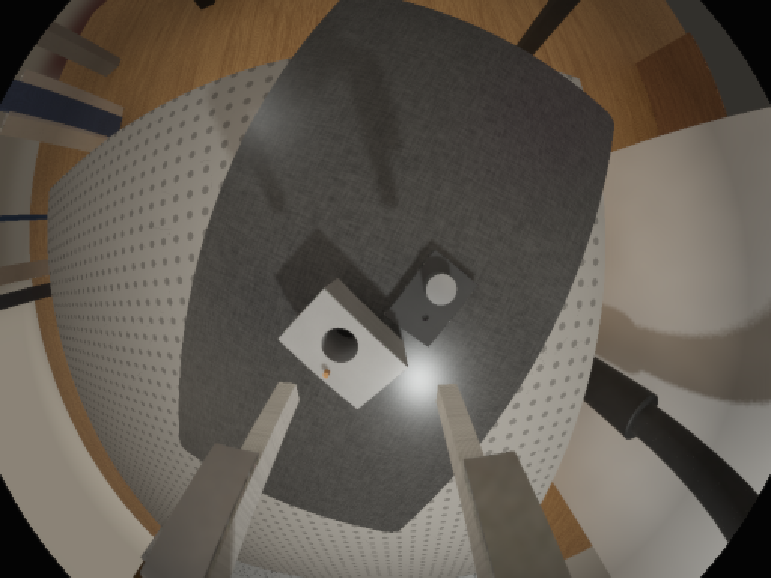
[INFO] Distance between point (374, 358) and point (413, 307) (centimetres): 6.1
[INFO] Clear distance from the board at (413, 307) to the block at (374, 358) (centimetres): 0.7
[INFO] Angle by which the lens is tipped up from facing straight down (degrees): 10
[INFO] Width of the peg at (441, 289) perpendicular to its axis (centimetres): 2.5
